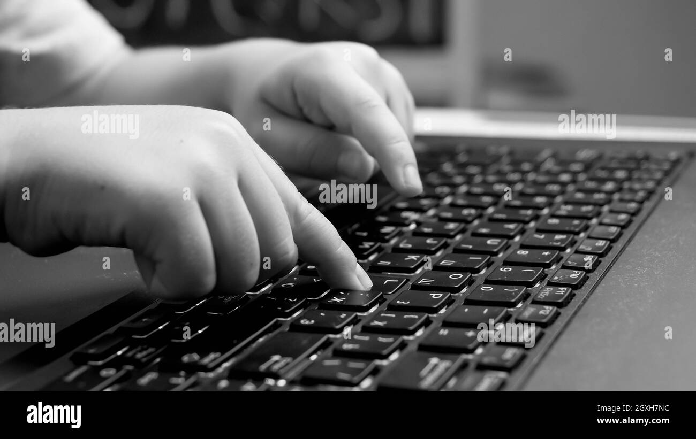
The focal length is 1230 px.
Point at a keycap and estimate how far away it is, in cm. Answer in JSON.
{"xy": [278, 354], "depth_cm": 31.7}
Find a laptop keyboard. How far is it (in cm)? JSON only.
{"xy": [416, 292], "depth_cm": 36.0}
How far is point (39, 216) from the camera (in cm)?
35.9
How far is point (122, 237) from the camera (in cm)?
34.7
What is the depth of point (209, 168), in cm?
34.6
